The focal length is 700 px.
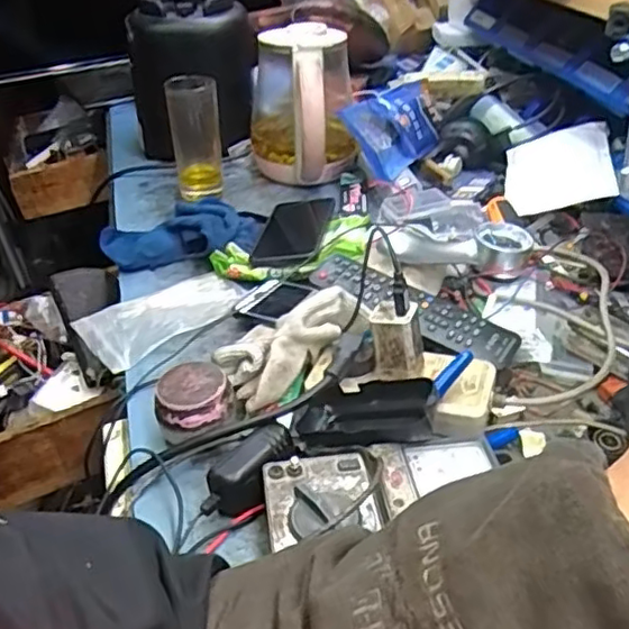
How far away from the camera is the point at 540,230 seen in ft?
2.753

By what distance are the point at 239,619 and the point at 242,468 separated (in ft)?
0.682

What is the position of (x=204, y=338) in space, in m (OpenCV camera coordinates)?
(-0.109, 0.024, 0.694)

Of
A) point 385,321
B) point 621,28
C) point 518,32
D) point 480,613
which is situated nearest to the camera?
point 480,613

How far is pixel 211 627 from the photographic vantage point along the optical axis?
0.972ft

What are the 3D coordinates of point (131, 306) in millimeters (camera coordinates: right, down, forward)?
(-191, -9, 733)

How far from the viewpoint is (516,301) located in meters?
0.675

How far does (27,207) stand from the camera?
1.415 meters

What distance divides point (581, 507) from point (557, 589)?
0.083 ft

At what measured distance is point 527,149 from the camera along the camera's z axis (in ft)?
3.176

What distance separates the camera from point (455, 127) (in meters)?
1.030

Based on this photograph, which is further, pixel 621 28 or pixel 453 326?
pixel 621 28

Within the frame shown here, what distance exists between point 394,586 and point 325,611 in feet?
0.104

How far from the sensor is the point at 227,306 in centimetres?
72.8

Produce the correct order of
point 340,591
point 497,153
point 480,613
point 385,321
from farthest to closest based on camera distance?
point 497,153, point 385,321, point 340,591, point 480,613

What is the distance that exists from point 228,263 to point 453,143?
43.6cm

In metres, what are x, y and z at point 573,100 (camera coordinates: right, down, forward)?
(0.358, -0.296, 0.970)

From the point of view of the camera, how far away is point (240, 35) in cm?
106.8

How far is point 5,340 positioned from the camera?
901 millimetres

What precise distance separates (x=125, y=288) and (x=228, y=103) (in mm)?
512

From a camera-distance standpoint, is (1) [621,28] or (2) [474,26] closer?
(1) [621,28]

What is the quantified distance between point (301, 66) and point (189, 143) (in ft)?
0.683

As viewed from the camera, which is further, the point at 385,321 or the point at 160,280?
the point at 160,280
